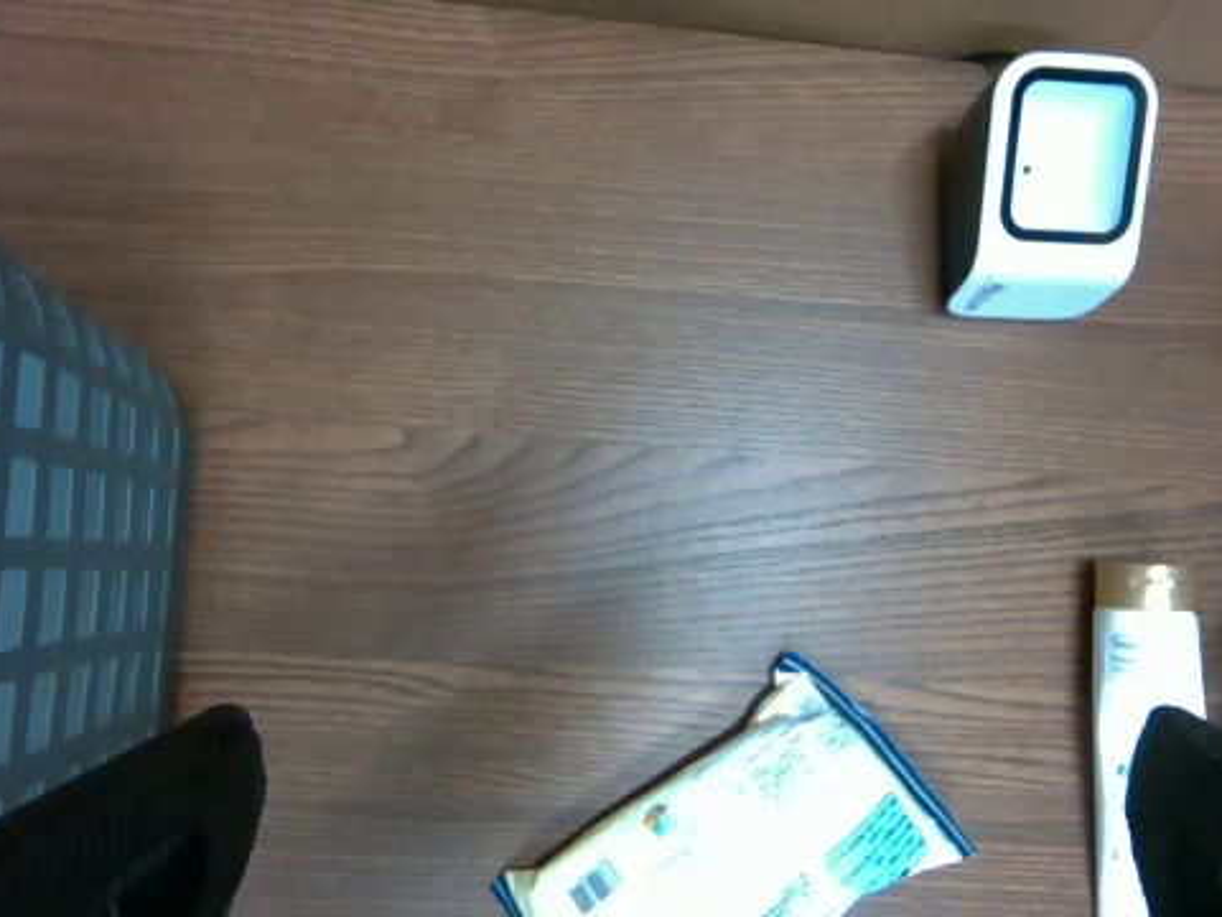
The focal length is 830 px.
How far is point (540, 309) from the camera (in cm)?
46.3
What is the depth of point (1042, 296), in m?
0.453
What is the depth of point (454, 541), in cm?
44.2
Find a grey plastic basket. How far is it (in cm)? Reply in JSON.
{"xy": [24, 419], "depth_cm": 26.8}
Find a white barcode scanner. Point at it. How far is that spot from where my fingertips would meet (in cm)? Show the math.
Where the fingertips would meet: at (674, 753), depth: about 9.5 cm
White barcode scanner: at (1047, 164), depth: about 41.8 cm
Forward = object depth - fingertip depth = 41.8 - 9.5 = 32.3 cm
Right of the fingertips: about 18.6 cm
Down from the fingertips: about -18.4 cm
Distance = sqrt(forward^2 + right^2 + down^2) = sqrt(32.3^2 + 18.6^2 + (-18.4)^2) = 41.6 cm
